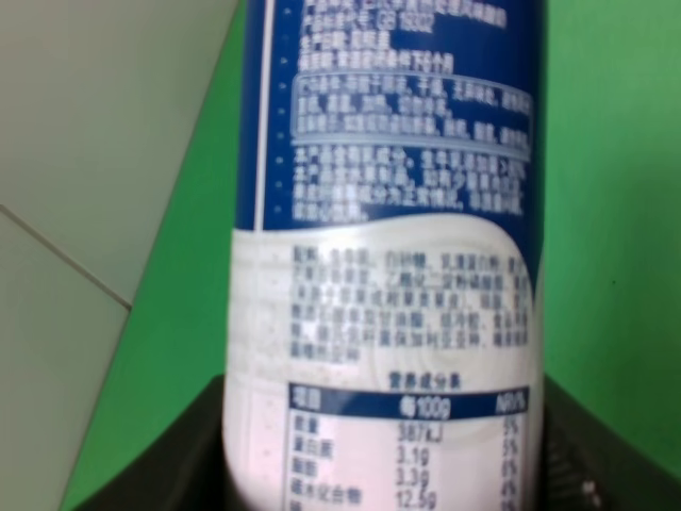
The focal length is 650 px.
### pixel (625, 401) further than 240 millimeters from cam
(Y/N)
Y.

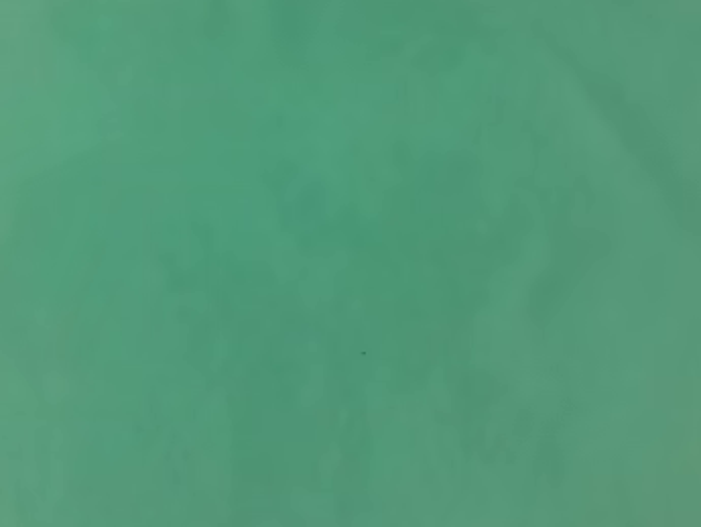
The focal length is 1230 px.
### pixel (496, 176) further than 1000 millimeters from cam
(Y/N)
N.

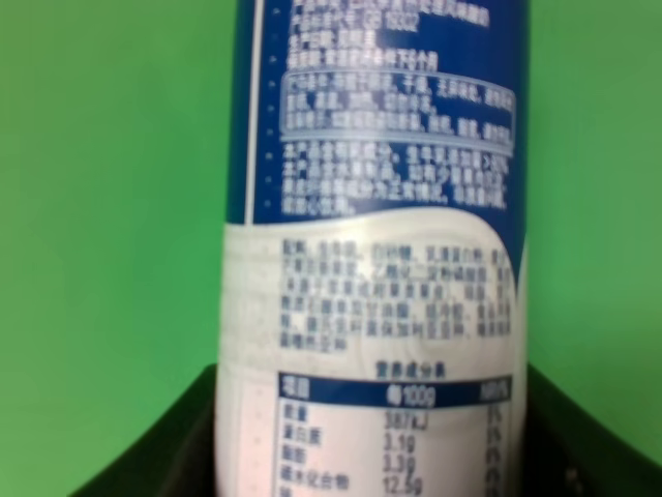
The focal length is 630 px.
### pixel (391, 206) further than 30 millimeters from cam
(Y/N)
Y.

